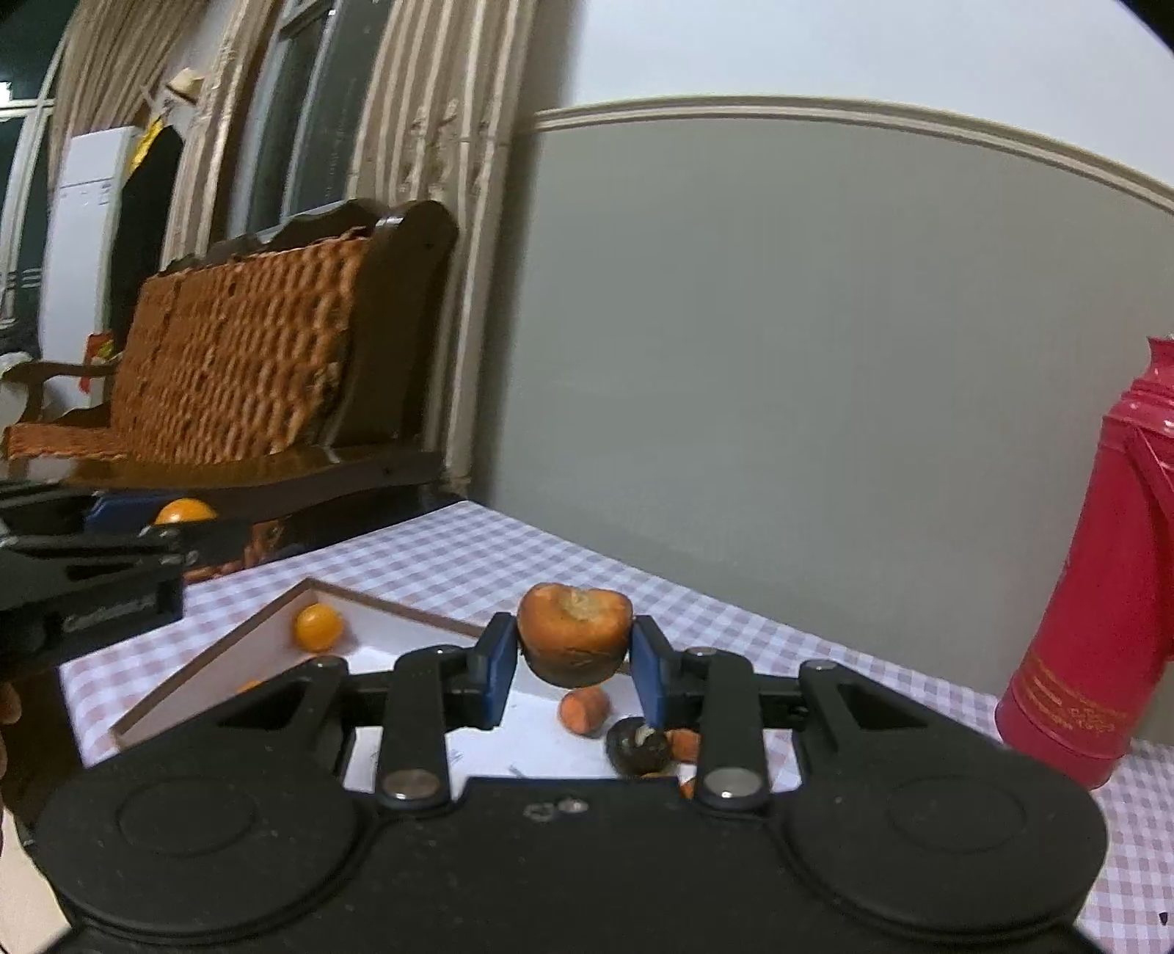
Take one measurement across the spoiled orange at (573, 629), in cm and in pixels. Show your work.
True size ≈ 2.7 cm
Endpoints: (566, 687), (579, 588)
Size in pixels = sqrt((579 - 566)^2 + (687 - 588)^2) = 100 px
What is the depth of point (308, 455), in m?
0.60
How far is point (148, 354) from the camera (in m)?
1.17
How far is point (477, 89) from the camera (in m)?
0.61
